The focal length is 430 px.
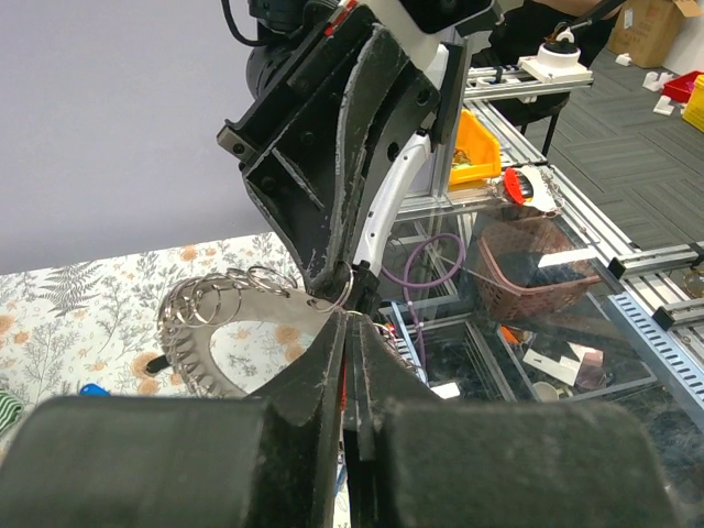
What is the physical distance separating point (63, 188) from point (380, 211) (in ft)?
1.779

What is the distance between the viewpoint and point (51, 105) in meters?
0.609

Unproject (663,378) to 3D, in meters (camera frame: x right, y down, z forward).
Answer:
(0.425, 0.150, 0.582)

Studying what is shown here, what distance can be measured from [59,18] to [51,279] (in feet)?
1.324

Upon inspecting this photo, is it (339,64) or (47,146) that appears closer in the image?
(339,64)

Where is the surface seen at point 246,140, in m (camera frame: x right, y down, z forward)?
(-0.055, -0.066, 0.216)

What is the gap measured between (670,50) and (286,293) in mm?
4374

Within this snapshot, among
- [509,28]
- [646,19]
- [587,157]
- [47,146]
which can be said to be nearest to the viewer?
[47,146]

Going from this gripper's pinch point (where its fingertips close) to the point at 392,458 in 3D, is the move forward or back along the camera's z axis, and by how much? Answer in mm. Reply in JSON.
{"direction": "back", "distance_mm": 117}

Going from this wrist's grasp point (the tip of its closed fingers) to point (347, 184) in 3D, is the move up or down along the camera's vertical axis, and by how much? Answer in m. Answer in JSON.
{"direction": "up", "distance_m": 0.055}

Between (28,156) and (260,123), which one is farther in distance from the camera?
(28,156)

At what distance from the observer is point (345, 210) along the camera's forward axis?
7.16 inches

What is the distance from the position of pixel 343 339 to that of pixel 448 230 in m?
0.715

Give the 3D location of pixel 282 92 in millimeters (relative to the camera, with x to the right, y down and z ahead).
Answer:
(-36, -88, 211)

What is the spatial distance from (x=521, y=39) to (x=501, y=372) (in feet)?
3.920

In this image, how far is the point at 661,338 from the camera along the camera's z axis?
2.050 ft

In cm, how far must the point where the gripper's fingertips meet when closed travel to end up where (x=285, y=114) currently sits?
12.1

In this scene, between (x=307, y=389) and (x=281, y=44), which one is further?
(x=281, y=44)

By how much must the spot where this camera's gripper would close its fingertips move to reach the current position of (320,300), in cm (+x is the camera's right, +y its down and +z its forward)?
(-1.0, -0.6, 2.6)

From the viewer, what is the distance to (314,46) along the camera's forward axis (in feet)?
0.670

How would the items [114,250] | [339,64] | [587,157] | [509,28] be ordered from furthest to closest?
[587,157] → [509,28] → [114,250] → [339,64]

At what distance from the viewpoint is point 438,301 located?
2.231 ft

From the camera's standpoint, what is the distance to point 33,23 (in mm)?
540

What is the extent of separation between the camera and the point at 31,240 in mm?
744

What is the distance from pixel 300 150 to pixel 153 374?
495 mm

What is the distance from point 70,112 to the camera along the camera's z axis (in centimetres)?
62.2

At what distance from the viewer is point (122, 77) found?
0.606m
